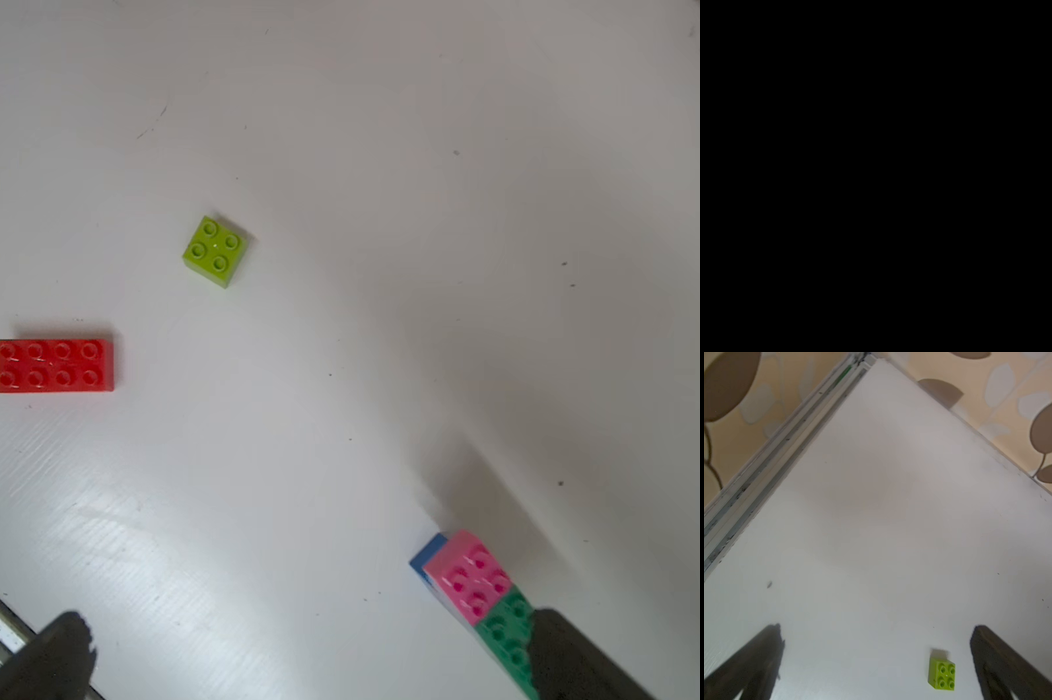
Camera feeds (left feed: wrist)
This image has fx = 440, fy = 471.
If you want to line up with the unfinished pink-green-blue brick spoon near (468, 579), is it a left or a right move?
right
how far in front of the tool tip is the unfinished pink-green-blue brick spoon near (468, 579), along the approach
12.4 cm
